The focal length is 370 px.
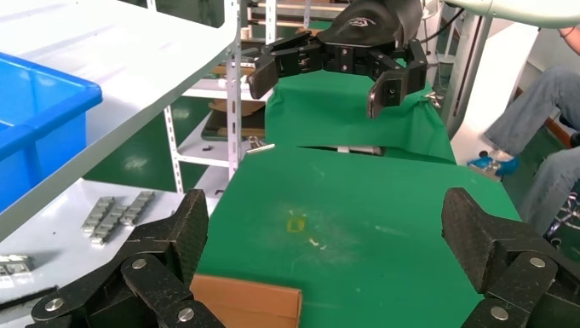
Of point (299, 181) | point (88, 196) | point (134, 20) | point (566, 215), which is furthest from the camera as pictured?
point (566, 215)

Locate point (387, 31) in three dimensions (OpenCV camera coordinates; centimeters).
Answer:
(9.0, -12.2, 34.3)

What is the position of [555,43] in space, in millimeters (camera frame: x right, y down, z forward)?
(2244, -1021, 3084)

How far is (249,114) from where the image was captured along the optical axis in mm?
1937

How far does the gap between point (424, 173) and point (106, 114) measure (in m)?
0.68

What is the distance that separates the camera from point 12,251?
0.78 meters

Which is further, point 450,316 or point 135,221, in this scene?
point 135,221

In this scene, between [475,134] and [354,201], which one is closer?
[354,201]

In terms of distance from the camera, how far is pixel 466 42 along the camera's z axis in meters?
1.78

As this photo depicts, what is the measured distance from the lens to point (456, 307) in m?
0.55

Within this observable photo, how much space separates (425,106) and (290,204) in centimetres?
81.8

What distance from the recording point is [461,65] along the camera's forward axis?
1.83 metres

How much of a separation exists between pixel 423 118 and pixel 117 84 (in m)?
1.12

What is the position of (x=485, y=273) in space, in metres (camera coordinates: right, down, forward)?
(0.066, 0.037, 0.123)

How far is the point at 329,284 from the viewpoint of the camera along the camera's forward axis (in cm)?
57.8

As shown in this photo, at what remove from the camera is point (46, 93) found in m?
0.34

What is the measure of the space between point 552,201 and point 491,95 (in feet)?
1.86

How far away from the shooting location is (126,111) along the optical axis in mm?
423

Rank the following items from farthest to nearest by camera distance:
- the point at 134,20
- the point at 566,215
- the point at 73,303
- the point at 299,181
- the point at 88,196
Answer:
the point at 566,215, the point at 88,196, the point at 299,181, the point at 134,20, the point at 73,303

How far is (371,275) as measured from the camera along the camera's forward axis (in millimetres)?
596

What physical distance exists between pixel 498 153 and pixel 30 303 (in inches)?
79.35

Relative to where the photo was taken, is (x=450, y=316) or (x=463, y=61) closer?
(x=450, y=316)

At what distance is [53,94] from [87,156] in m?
0.06
